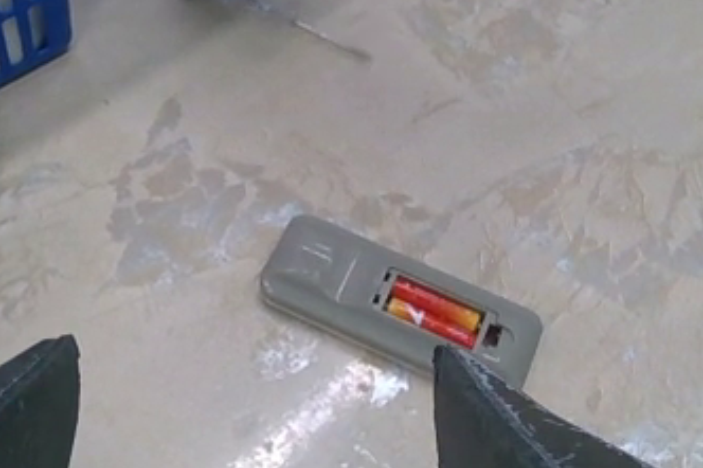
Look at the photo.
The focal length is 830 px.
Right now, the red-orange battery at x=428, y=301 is 24.9 centimeters from the gripper tips.
